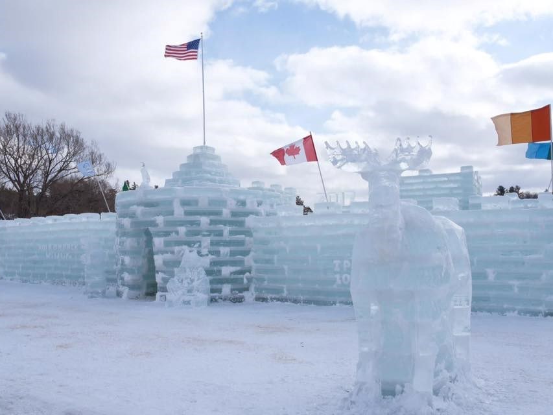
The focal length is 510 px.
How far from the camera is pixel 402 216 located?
5.13 m

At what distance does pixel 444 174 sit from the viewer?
14.7 meters

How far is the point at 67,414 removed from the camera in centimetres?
521

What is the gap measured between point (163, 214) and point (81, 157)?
27.3m

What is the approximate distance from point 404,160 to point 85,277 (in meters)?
15.0

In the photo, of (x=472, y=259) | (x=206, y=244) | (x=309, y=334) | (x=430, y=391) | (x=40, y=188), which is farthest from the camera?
(x=40, y=188)

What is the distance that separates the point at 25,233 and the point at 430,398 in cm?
2046

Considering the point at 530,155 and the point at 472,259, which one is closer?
the point at 472,259

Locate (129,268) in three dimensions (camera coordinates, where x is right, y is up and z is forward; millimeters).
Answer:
(-4233, -1763, 14630)

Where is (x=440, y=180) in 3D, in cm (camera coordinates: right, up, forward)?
(480, 79, 1474)

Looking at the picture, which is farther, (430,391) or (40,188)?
(40,188)

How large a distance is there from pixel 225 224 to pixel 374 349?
909cm

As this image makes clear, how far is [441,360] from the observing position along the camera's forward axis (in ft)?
17.6

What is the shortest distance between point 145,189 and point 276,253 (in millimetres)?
4117

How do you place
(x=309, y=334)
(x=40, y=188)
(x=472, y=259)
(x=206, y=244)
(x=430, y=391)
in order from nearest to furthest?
1. (x=430, y=391)
2. (x=309, y=334)
3. (x=472, y=259)
4. (x=206, y=244)
5. (x=40, y=188)

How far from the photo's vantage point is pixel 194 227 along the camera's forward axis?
13469mm

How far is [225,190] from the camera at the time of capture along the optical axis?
1392 cm

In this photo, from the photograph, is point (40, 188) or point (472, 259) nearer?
point (472, 259)

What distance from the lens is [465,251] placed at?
19.7 feet

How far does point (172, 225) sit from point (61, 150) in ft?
89.3

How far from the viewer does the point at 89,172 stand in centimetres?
1979

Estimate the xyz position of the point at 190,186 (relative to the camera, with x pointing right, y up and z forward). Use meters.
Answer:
(-2.40, 0.59, 14.11)

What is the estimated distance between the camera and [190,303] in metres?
12.9
